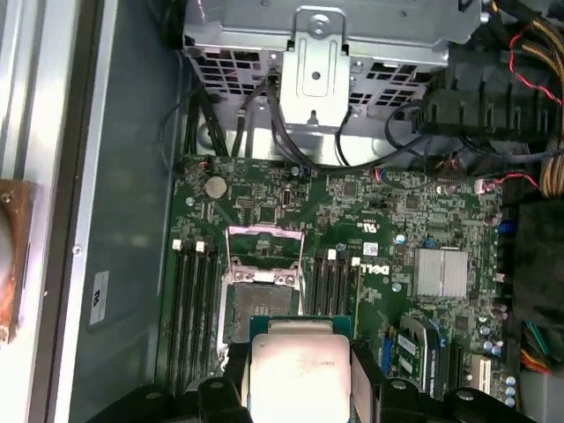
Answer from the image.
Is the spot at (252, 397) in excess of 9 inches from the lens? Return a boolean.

false

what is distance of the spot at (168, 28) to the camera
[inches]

10.4 inches

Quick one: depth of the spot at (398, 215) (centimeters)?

32.2 centimeters

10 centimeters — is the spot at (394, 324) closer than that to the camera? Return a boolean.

false

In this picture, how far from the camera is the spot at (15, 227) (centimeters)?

33.0 centimeters

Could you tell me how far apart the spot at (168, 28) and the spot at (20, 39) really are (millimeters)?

207 millimeters

